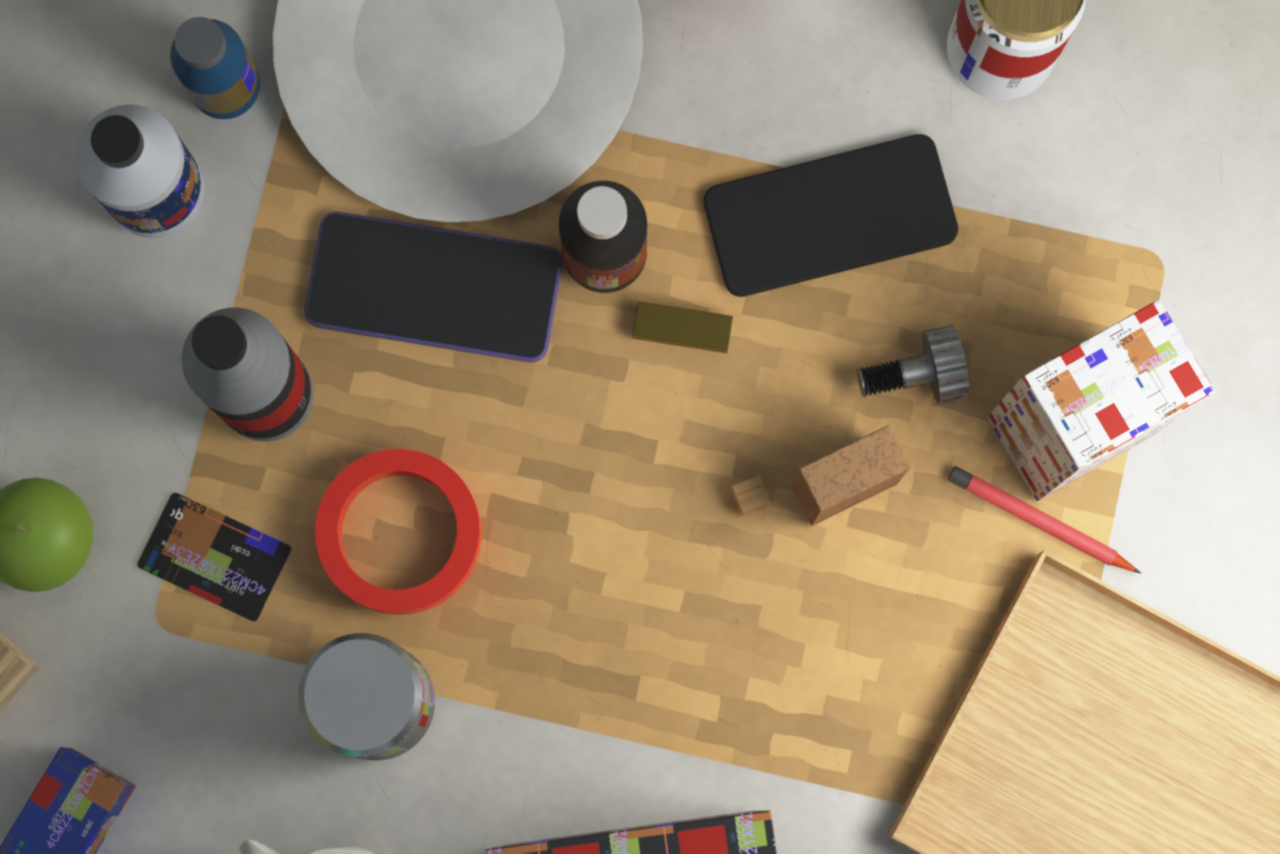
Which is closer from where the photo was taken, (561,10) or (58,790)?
(58,790)

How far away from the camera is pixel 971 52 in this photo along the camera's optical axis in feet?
5.504

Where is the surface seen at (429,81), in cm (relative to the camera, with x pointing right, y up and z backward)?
(-13.8, 22.7, -174.2)

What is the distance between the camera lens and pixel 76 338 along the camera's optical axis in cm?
172.2

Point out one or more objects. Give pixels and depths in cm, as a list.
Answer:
- bolt (924, 369): 168.4 cm
- bottle (140, 171): 162.5 cm

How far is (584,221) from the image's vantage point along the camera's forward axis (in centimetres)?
161.0

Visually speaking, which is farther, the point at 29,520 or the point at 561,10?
the point at 561,10

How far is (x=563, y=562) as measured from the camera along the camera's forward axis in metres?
1.700

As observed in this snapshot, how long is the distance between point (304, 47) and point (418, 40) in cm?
7.5

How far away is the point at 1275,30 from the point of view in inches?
68.94

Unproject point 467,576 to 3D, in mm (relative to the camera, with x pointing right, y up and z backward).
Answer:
(-110, -95, -1690)

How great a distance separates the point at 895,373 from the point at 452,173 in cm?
31.6

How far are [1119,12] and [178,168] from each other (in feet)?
2.047

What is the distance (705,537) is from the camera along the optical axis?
1.702m

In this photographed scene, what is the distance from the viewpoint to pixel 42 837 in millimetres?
1638

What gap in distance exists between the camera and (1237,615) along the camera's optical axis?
169.6 centimetres

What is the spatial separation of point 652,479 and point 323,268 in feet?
0.833
